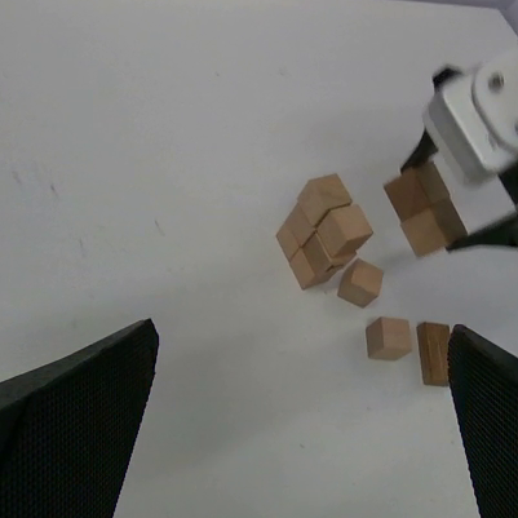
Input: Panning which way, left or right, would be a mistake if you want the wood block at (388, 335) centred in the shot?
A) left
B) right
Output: A
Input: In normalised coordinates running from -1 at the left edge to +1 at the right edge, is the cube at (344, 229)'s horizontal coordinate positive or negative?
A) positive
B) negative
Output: A
